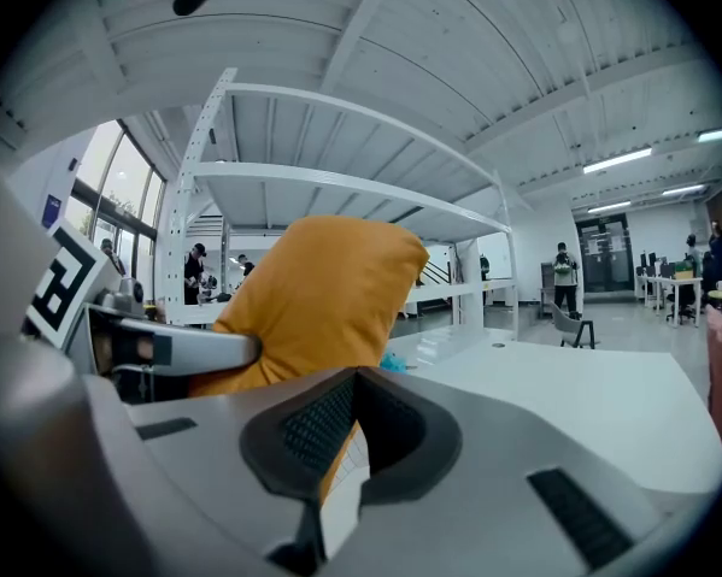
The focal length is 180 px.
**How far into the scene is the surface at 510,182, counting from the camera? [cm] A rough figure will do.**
Maybe 244 cm.

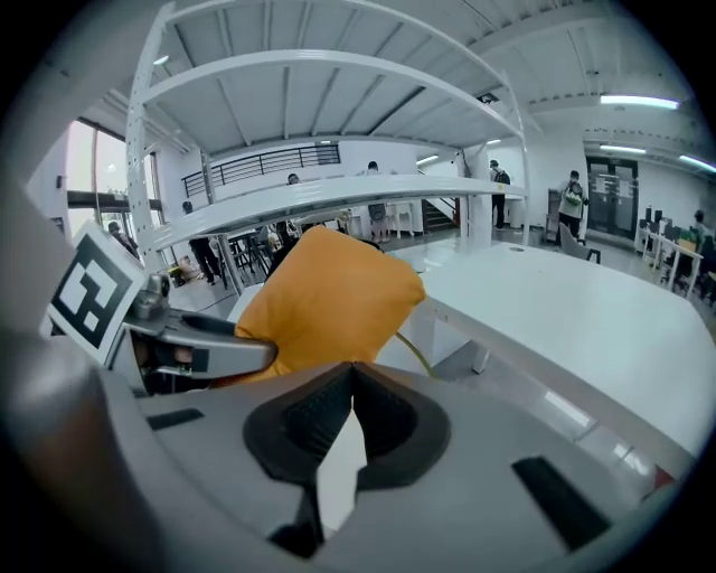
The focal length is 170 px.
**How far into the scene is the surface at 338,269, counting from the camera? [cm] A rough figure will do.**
Maybe 18 cm.

